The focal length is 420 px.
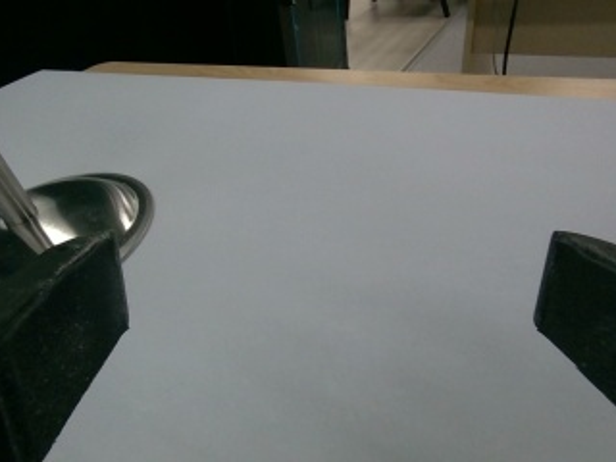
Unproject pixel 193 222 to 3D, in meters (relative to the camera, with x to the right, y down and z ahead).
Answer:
(-0.070, -0.005, 0.258)

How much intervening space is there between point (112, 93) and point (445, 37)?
2.61 meters

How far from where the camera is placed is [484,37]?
1.34 metres

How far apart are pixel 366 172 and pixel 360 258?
0.267 feet

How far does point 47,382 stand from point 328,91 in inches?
14.36

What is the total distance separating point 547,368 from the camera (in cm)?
15.3

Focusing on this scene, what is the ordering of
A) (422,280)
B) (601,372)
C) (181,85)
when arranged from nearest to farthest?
(601,372) < (422,280) < (181,85)

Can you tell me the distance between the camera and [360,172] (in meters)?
0.27

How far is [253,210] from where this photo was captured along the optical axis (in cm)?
25.8

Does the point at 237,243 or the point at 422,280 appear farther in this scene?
the point at 237,243

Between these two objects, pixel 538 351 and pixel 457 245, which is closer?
pixel 538 351

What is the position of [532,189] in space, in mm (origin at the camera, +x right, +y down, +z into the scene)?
(127, -23, 236)

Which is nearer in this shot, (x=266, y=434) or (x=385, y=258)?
(x=266, y=434)

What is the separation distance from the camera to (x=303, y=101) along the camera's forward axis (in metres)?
0.38

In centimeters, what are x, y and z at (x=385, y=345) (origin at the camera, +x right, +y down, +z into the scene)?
(3.2, 4.7, 17.1)

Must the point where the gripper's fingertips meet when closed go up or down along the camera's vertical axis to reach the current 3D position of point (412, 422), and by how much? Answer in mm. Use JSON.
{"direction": "down", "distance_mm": 60}

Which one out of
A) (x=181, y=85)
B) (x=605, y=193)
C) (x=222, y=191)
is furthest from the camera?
(x=181, y=85)

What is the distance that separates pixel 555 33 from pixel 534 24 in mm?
66

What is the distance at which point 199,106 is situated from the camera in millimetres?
402

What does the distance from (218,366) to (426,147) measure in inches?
7.83

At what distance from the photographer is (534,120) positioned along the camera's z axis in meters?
0.29

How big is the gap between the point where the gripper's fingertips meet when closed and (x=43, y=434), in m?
0.07

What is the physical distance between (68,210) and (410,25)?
3.11 metres

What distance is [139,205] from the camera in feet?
0.90

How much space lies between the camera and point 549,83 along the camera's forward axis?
381 mm

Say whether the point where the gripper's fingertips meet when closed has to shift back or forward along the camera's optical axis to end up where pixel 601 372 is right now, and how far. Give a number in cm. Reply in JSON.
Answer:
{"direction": "back", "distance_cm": 3.4}

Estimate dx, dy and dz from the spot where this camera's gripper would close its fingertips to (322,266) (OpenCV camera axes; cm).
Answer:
(-0.1, 1.2, 9.9)
